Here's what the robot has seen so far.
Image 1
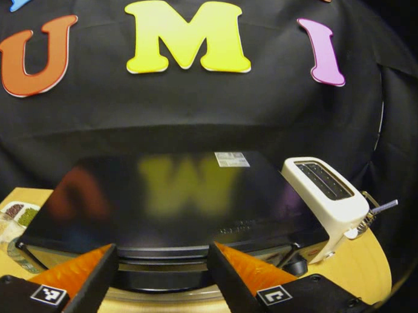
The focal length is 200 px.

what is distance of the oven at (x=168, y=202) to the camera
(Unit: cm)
Approximately 17.9 cm.
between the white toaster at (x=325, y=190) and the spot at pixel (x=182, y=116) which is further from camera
The spot at pixel (x=182, y=116).
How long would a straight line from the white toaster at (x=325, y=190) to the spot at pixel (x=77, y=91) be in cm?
Approximately 60.4 cm.
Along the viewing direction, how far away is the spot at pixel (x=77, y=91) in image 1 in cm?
Approximately 39.7 cm.
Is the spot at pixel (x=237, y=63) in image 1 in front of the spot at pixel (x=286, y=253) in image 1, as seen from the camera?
No.
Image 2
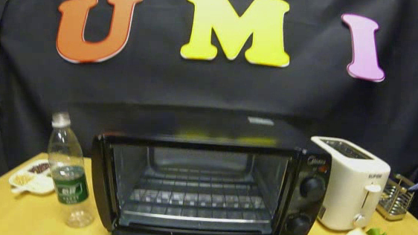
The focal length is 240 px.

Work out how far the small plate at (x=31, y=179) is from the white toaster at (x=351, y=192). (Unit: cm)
Approximately 66.9 cm.
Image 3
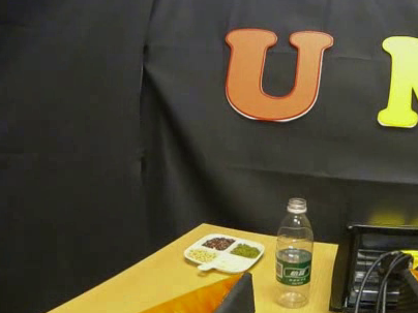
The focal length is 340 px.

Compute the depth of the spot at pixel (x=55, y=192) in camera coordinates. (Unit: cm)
Approximately 78.4 cm.
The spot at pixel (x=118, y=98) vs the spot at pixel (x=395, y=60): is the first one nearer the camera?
No.
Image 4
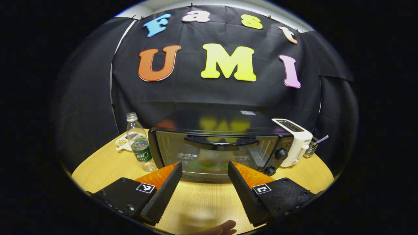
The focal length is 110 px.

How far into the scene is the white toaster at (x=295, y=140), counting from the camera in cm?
Approximately 22.3 cm.
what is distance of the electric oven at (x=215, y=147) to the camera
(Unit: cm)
Approximately 15.5 cm.
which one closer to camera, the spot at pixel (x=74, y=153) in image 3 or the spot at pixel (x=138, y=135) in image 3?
The spot at pixel (x=74, y=153) in image 3.
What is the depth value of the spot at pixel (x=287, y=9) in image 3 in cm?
Approximately 82.9 cm.
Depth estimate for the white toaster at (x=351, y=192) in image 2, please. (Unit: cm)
Approximately 33.2 cm.
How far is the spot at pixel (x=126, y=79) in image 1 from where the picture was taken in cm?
Approximately 42.5 cm.
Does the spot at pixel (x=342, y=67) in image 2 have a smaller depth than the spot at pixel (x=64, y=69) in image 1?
No.
